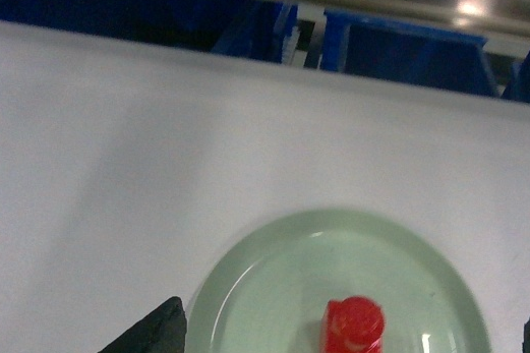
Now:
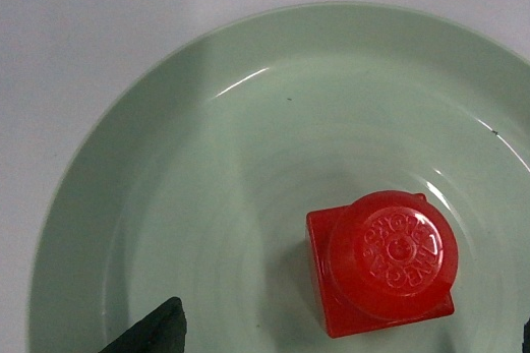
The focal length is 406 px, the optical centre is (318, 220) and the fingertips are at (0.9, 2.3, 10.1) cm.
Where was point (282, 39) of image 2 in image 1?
[335, 221]
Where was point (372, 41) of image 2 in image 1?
[380, 232]
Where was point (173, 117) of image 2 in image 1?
[273, 243]
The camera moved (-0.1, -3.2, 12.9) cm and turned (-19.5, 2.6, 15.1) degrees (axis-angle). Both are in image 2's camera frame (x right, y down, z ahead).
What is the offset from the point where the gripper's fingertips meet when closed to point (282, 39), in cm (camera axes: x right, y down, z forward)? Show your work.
Same point in image 1: (335, 221)
Lens distortion: small, but there's too little parallax to triangulate reliably
Depth by eye: about 14.4 cm
Right of the camera = (x - centre x) * depth / focal length = (282 - 318) * 14.4 / 406 = -1.3 cm
Down from the camera = (y - centre y) * depth / focal length = (39 - 220) * 14.4 / 406 = -6.4 cm
Offset = (right, down, depth) - fingertips = (-1.3, -6.4, 14.4) - (0.9, 2.3, 10.1) = (-2.2, -8.7, 4.3) cm
If I closed now, would that point be between the fingertips? no
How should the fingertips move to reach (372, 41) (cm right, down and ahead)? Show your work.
Same point in image 1: (380, 232)
Lens distortion: small, but there's too little parallax to triangulate reliably
Depth by eye: about 14.8 cm
Right of the camera = (x - centre x) * depth / focal length = (372 - 318) * 14.8 / 406 = 2.0 cm
Down from the camera = (y - centre y) * depth / focal length = (41 - 220) * 14.8 / 406 = -6.5 cm
Offset = (right, down, depth) - fingertips = (2.0, -6.5, 14.8) - (0.9, 2.3, 10.1) = (1.1, -8.8, 4.7) cm
If I closed now, would that point be between the fingertips? no
